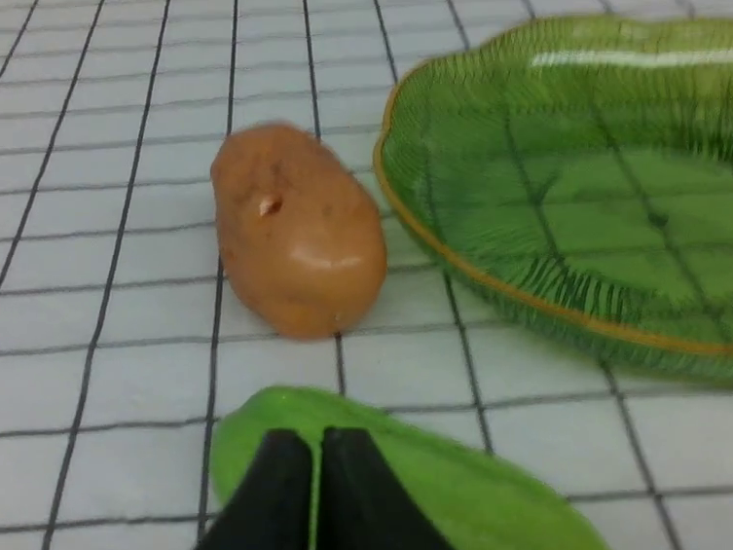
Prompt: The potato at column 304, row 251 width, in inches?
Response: The potato at column 304, row 251: about 2.4 in.

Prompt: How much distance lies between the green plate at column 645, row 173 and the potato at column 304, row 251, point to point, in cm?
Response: Close to 20.2 cm.

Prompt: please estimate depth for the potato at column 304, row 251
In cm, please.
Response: 30.5 cm or so.

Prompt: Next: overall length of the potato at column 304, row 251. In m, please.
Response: 0.087 m or so.

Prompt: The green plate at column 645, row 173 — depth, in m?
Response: I'd say 0.418 m.

